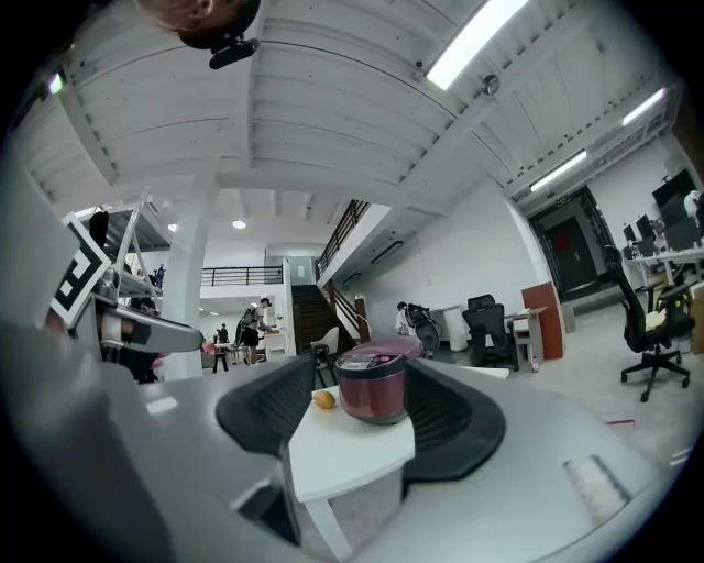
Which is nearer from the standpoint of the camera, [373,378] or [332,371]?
[373,378]

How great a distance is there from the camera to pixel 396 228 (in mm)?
3424

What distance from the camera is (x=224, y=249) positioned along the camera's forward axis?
547.8cm

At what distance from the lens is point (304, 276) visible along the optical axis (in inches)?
267.51

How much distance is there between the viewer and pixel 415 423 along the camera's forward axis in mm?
77

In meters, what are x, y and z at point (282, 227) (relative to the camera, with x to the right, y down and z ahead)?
(-3.038, -2.024, 6.180)

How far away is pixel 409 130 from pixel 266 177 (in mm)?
1636

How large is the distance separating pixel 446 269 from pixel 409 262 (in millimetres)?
997

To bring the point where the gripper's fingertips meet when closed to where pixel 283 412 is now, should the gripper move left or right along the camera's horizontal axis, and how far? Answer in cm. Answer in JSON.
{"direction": "left", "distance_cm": 3.0}

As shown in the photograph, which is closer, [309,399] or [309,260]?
[309,399]

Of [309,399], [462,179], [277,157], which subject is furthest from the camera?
[462,179]

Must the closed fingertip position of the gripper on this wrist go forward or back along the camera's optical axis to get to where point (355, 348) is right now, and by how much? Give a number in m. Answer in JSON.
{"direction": "forward", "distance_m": 0.440}

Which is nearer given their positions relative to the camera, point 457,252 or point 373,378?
point 373,378

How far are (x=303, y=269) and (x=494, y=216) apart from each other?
6571 millimetres

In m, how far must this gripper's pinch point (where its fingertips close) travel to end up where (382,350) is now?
0.397

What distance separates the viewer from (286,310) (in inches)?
116.26

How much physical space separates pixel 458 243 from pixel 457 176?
115.5 centimetres

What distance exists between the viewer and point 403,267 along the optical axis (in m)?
4.005

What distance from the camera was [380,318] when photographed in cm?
495.7

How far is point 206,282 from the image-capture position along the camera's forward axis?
16.035ft

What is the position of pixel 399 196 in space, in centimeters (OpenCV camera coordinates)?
(61.0, -116.4, 219.9)

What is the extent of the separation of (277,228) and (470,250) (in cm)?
646.7

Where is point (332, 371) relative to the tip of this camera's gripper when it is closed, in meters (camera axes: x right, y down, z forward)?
(-0.225, 0.835, 1.319)

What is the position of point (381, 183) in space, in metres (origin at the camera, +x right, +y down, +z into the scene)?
(0.329, -1.306, 2.099)

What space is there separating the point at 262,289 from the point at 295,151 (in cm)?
556.2

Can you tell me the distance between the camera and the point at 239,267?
5632mm

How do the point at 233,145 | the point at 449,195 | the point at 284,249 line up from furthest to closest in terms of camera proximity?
the point at 284,249, the point at 449,195, the point at 233,145
